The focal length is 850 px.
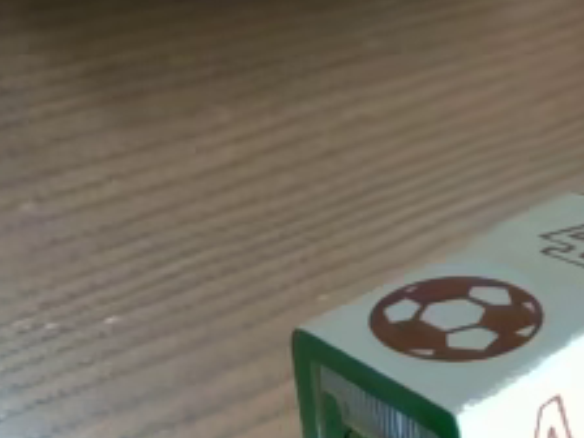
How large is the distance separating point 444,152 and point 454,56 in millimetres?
29

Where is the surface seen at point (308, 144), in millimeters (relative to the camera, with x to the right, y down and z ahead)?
(5, -19, 220)

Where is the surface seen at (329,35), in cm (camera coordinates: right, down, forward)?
(1.0, -4.8, 22.0)

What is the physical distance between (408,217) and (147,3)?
9.8cm

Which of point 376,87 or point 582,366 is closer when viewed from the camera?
point 582,366

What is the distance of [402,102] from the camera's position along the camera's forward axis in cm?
23.8

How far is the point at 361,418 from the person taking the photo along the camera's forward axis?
9.8 cm

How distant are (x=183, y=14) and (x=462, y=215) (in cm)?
11.0

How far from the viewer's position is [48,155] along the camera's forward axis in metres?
0.181

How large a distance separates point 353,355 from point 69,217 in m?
0.104

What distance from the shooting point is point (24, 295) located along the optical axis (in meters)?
0.181

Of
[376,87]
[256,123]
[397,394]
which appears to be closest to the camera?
[397,394]

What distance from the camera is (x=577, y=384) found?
0.318 feet

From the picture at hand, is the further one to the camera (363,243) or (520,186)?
(520,186)

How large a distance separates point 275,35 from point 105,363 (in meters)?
0.088

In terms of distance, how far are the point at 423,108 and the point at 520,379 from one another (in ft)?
0.528

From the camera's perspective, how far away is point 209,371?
0.688 feet

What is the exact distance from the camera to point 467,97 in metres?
0.253

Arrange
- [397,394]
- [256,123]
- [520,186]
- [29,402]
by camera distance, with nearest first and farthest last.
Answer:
1. [397,394]
2. [29,402]
3. [256,123]
4. [520,186]

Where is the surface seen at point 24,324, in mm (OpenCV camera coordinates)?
(-55, 22, 182)

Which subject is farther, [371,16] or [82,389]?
[371,16]

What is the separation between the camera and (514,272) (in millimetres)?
109

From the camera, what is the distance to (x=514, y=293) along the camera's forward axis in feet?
0.343
